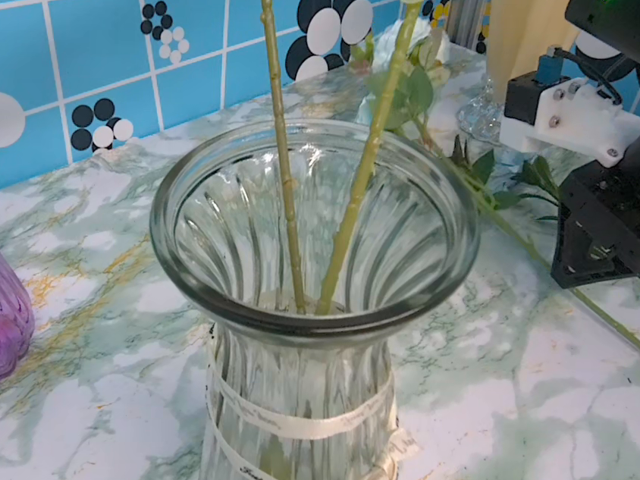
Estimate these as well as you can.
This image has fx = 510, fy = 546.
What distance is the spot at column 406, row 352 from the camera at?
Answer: about 398 millimeters
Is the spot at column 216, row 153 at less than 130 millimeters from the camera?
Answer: no
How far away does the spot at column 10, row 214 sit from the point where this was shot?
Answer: about 480 millimeters
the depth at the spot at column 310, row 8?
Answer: about 683 millimeters
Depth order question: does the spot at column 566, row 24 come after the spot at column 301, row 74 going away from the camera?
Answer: no
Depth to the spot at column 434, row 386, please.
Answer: about 378 millimeters
